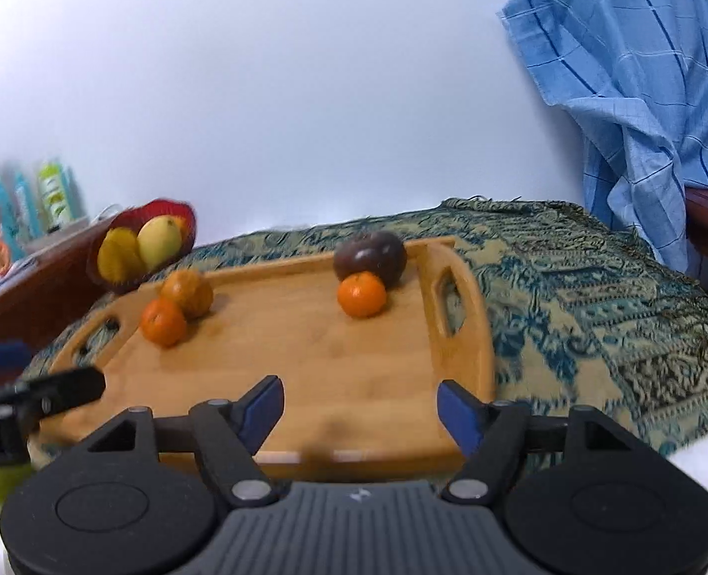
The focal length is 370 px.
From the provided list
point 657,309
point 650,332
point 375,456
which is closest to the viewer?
point 375,456

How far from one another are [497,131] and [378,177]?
10.14 inches

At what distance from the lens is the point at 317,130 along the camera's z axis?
0.678m

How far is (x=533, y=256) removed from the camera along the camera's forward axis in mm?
354

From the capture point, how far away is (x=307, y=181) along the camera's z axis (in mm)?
723

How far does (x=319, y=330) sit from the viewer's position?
28.8cm

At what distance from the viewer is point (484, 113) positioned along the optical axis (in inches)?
24.96

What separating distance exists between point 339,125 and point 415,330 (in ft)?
1.765

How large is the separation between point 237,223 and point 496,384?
0.686m

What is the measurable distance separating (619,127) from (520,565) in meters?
0.752

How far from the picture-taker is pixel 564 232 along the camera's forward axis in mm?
430

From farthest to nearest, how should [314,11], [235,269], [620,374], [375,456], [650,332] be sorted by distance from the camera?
1. [314,11]
2. [235,269]
3. [650,332]
4. [620,374]
5. [375,456]

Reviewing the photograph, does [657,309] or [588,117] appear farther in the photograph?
[588,117]

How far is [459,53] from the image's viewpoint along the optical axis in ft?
1.926

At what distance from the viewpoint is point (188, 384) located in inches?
9.97

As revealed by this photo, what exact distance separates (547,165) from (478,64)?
0.816 ft

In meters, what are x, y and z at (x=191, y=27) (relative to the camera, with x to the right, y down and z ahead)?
(-0.348, -0.551, 0.588)

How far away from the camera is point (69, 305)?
53.0cm

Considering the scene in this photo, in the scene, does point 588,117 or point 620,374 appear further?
point 588,117

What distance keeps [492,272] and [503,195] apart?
438 mm

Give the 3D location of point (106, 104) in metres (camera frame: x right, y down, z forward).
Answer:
(-0.592, -0.440, 0.663)

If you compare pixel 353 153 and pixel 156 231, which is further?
pixel 353 153

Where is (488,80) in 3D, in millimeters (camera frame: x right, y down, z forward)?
(256, -402, 604)
